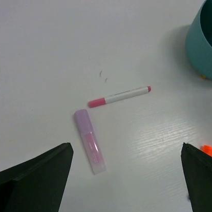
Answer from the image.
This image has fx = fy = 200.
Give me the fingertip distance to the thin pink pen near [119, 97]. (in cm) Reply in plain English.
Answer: The distance from the fingertips to the thin pink pen near [119, 97] is 24.5 cm.
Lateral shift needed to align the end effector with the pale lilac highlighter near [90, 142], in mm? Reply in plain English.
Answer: I need to move sideways to line up with the pale lilac highlighter near [90, 142], and the move is 70 mm left.
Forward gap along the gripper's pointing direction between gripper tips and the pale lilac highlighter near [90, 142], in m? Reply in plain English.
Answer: Ignoring sideways offset, the pale lilac highlighter near [90, 142] is ahead of the fingertips along the gripper's pointing direction by 0.124 m.
